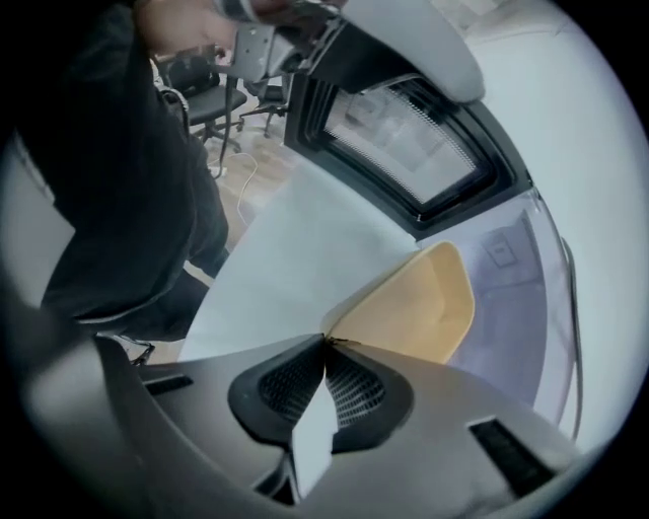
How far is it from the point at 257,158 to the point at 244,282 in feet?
4.524

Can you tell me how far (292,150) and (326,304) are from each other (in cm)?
29.6

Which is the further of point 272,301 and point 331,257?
point 331,257

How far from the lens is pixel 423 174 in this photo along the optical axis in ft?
0.660

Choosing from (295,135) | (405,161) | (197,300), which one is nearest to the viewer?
(405,161)

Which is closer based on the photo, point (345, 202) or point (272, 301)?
point (272, 301)

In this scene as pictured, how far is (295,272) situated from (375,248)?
6.03 inches

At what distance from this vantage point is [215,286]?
183 mm

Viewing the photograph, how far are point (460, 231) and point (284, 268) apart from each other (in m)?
0.315

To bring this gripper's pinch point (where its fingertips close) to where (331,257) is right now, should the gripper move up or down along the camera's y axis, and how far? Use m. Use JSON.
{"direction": "up", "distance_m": 0.053}

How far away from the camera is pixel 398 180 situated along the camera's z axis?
23.4 cm

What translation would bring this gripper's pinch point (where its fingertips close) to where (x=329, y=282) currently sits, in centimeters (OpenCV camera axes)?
(1.4, -1.4, 13.4)

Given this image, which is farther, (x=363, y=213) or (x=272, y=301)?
(x=363, y=213)

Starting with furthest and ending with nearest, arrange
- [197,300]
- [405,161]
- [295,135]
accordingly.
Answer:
[197,300] → [295,135] → [405,161]

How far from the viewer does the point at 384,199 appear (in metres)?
0.265

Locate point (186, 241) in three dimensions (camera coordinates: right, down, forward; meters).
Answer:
(-0.240, -0.028, 0.211)

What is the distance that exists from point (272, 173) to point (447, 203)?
1286 millimetres

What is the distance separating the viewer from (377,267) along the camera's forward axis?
271 mm

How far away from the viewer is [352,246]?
0.266 m

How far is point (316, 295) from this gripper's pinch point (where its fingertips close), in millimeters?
123

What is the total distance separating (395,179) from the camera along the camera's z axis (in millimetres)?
235

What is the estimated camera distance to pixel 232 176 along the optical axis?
1045mm

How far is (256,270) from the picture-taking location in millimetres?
208

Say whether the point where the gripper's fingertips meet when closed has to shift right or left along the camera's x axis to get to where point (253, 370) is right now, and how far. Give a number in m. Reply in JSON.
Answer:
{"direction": "left", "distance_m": 0.023}

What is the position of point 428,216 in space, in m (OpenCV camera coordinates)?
(0.191, -0.077, 0.245)

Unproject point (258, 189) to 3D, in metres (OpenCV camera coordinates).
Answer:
(-0.523, -0.542, 1.086)

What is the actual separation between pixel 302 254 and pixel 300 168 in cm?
17.3
